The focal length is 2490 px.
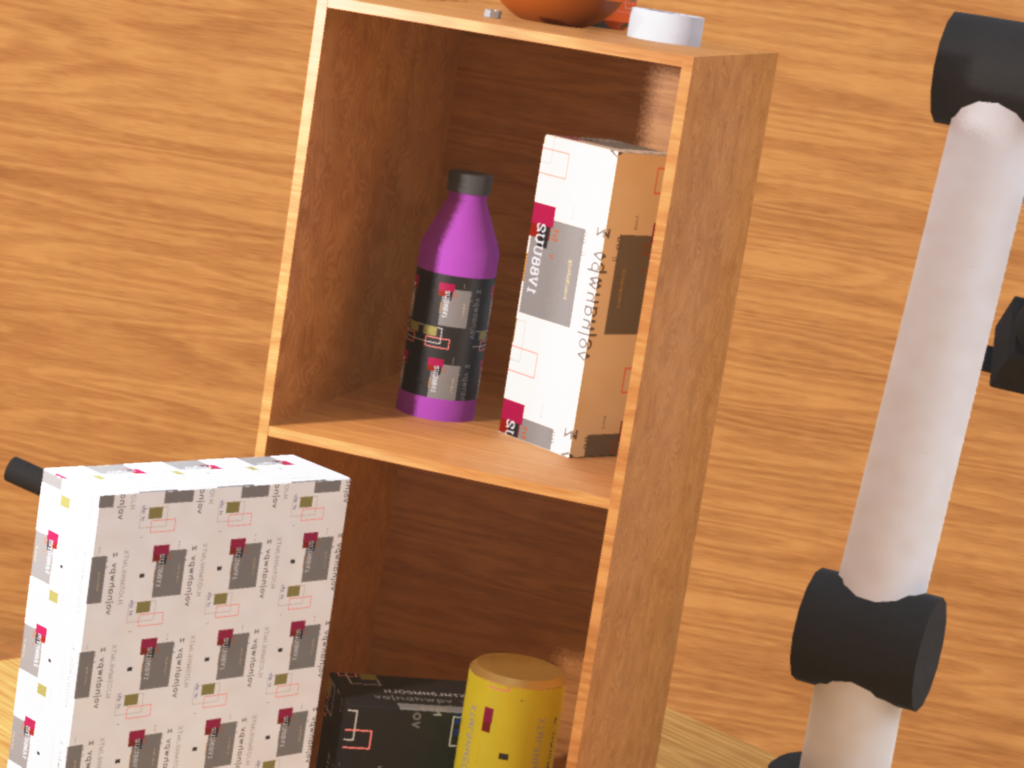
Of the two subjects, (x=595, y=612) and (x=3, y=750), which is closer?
(x=595, y=612)

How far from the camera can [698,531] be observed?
13.977ft

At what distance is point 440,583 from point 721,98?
1.592 feet

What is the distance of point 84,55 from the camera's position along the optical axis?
423.7cm

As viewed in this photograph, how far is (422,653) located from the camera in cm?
189.6

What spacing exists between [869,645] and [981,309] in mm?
259

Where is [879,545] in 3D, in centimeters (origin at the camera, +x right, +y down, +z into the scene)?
(26.7, 11.7, 180.5)

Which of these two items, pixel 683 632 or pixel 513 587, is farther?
pixel 683 632

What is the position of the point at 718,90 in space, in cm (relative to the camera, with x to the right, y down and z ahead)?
(13.0, -18.5, 157.0)

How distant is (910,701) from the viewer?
179.1 cm

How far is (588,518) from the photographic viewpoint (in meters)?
1.84

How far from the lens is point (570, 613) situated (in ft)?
6.10

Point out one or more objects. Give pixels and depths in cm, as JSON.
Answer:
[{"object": "bottle", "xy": [451, 305], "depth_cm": 166.5}]

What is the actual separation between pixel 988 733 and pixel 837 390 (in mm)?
651

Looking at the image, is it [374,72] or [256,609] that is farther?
[374,72]

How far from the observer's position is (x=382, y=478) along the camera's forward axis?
1847 mm

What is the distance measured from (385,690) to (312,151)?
1.305 feet

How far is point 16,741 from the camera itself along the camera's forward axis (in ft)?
4.69
